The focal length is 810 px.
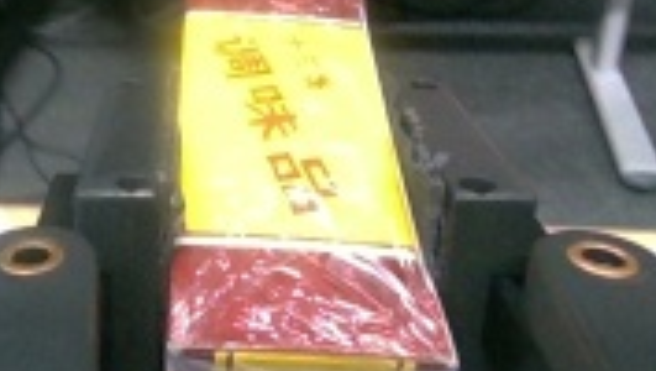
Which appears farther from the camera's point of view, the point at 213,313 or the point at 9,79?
the point at 9,79

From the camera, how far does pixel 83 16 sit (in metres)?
2.080

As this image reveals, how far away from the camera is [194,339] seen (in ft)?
0.201

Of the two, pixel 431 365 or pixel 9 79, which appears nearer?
pixel 431 365

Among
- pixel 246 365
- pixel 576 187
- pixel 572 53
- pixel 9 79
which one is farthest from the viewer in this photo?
pixel 572 53

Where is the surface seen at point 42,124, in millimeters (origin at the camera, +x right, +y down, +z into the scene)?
(-622, -130, 1685)

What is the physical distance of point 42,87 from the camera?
1.802 meters

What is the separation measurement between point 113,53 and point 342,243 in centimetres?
196.8

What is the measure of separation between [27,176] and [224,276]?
5.235 ft

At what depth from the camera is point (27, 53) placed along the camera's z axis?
6.311 ft

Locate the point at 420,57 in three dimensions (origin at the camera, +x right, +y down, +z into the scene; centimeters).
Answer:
(21.6, -31.1, 198.8)

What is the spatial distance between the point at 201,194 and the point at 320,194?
11mm

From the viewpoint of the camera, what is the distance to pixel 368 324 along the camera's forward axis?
6.6cm

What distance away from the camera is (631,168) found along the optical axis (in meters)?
1.606

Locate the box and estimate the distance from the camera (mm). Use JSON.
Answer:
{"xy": [294, 209], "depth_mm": 72}

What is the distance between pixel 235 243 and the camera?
0.068 metres

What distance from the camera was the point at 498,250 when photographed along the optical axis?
0.077 metres
